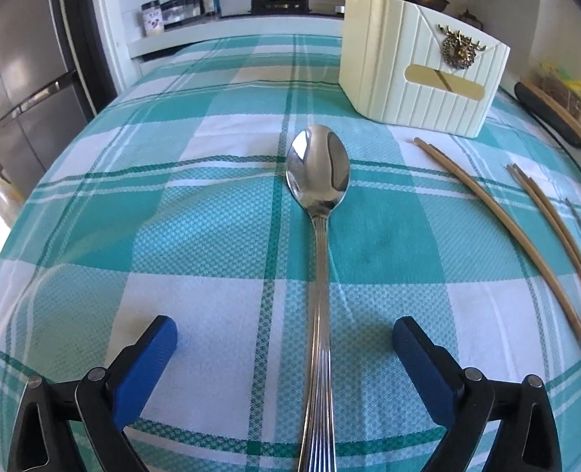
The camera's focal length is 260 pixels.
What's the distance to the steel spoon near (319, 287) from the camera position? Answer: 4.8 inches
What's the distance to the spot at pixel (158, 73) from the camera position? Answer: 13.9 inches
What's the distance to the cream ribbed utensil holder near (423, 75) from the camera position? Answer: 6.9 inches
What's the distance to the spot at pixel (259, 75) from the camera position? Answer: 11.7 inches
